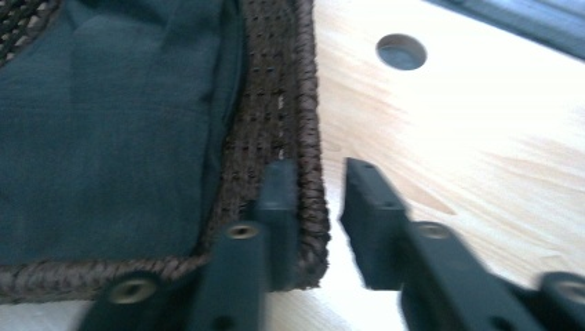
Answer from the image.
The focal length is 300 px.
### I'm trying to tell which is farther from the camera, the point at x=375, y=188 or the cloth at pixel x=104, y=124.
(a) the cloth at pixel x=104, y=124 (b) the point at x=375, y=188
a

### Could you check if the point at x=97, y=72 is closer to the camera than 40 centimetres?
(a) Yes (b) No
a

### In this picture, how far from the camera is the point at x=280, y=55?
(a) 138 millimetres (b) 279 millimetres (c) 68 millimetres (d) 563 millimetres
b

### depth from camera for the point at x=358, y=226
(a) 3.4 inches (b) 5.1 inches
a

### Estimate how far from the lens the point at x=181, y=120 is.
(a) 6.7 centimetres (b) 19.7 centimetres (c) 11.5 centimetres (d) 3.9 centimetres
b

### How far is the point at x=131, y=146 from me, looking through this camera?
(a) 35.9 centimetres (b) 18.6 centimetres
b

